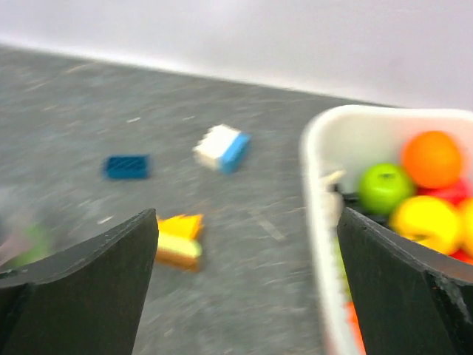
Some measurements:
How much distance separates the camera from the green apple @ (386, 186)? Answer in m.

That's 0.430 m.

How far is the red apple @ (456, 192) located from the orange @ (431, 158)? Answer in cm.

That's roughly 6.9 cm.

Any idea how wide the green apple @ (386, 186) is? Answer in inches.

I'd say 2.9 in.

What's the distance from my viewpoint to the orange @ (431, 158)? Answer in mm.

The orange @ (431, 158) sits about 402 mm away.

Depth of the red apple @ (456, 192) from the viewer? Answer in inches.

Somewhere near 16.8 in.

